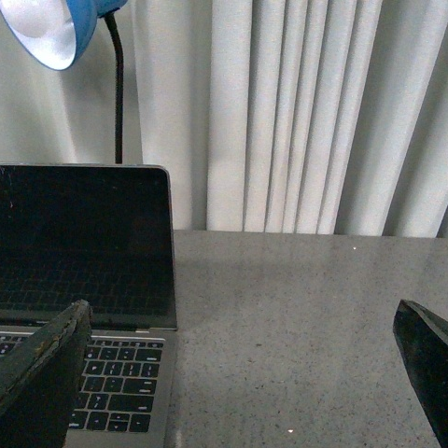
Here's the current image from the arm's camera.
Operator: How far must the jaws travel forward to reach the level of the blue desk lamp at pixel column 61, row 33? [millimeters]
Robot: About 336 mm.
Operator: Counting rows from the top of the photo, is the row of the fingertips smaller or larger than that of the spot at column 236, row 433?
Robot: Smaller.
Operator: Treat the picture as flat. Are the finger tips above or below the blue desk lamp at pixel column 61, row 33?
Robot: Below.
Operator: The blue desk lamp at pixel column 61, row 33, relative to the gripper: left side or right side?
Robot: Left.
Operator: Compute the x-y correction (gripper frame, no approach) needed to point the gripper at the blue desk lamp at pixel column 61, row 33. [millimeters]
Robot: Left by 153 mm; up by 54 mm.
